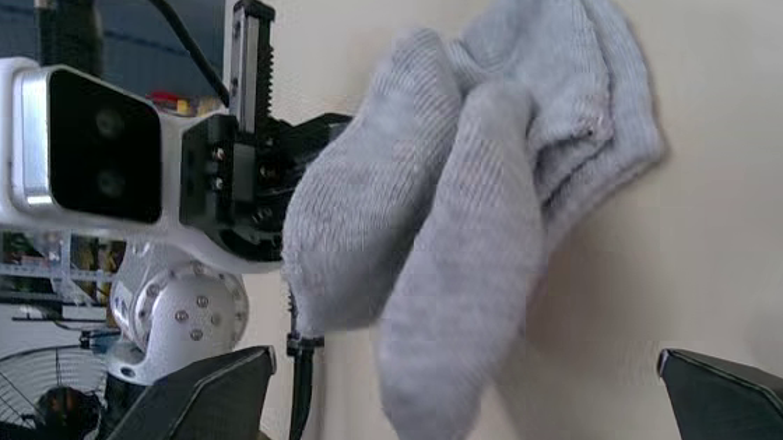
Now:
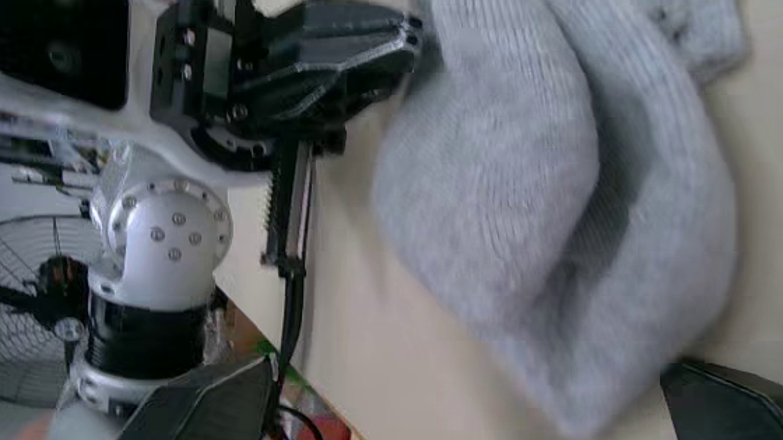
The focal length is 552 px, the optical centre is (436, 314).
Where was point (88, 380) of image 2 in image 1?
out of view
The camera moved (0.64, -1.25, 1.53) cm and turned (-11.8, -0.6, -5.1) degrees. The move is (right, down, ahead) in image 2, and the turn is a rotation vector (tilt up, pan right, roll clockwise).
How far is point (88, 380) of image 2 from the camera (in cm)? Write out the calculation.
In image 1: out of view, so can't triangulate
Depth by eye ≈ 26.5 cm
